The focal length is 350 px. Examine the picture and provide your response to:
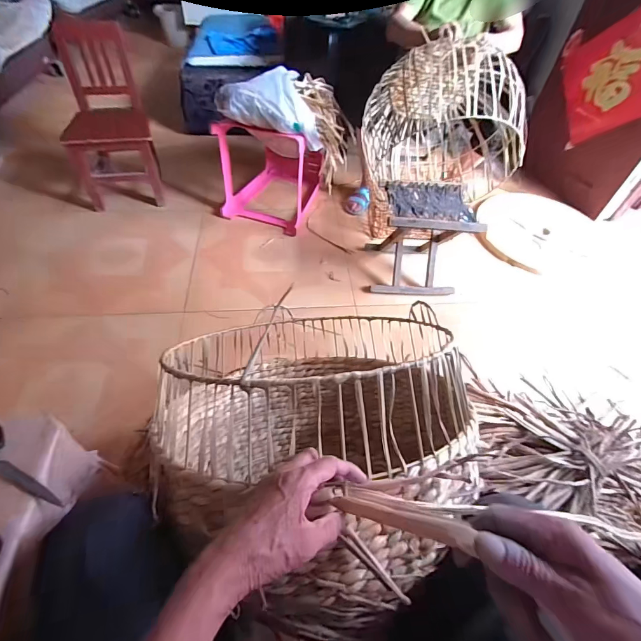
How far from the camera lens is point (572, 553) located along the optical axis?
24.0 cm

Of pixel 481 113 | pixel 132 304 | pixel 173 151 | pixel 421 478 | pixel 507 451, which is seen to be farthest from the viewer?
pixel 173 151

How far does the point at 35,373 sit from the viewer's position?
102.6 centimetres

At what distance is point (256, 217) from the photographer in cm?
153.4

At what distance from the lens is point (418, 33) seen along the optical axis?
3.841 ft

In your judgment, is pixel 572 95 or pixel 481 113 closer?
pixel 481 113

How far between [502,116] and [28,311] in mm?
1509

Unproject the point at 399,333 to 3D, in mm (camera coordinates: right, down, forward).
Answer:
(176, 29, 792)

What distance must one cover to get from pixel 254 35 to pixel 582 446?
2263mm

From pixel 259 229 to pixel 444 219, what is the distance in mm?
751

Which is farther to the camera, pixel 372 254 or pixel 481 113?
pixel 372 254

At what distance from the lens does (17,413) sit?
38.62 inches

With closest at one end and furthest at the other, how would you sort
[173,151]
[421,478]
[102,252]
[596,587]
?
[596,587] → [421,478] → [102,252] → [173,151]

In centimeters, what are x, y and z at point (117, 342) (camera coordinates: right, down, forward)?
(-64.7, 7.0, 113.0)

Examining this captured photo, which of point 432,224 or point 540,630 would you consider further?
point 432,224

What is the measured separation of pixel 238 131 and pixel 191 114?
2.295ft

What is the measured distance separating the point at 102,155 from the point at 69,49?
0.366 m

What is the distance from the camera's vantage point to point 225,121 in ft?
4.232

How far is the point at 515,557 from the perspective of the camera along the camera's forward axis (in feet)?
0.807

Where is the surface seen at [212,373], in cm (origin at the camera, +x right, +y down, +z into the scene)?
(-23.2, 11.4, 75.8)

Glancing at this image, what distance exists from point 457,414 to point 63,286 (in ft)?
4.164

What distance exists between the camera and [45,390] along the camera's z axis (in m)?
1.028

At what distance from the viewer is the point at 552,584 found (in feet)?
0.762
